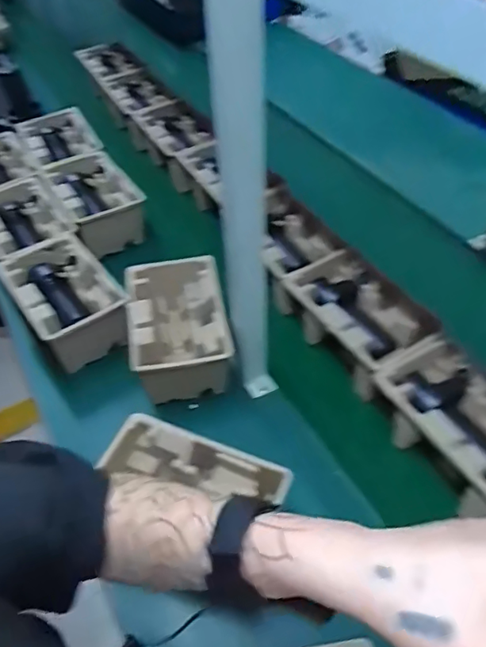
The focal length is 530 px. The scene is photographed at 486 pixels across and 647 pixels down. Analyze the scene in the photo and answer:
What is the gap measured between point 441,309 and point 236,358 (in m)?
0.669

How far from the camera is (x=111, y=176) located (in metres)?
1.088

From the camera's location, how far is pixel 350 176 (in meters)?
1.265

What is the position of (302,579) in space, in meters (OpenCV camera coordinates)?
(0.029, 0.127, 0.259)

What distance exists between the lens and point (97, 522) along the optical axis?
0.317m

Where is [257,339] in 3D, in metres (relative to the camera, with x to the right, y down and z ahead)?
(0.021, 0.026, 0.823)

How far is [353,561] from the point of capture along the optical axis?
24.9cm

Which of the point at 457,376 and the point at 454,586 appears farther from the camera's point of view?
the point at 457,376

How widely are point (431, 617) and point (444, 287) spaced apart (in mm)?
1150

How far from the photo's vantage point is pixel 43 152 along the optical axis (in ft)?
3.943

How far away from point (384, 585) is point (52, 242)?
33.69 inches

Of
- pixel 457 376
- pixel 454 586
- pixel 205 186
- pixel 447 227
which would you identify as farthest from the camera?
pixel 447 227

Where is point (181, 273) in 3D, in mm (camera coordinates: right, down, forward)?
(-104, -83, 899)

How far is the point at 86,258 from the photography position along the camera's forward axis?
36.57 inches

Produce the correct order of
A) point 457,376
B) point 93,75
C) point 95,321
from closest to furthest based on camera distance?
point 457,376 < point 95,321 < point 93,75

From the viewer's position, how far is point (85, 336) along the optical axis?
80.5cm

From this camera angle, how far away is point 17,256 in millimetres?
932

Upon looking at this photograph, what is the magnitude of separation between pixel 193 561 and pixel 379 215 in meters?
1.155

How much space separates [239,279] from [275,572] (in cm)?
55.0

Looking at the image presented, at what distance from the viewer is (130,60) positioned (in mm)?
1510

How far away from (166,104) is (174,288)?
2.067 ft

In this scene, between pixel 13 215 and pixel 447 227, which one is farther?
pixel 447 227

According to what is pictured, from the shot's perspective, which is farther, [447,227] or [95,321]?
[447,227]
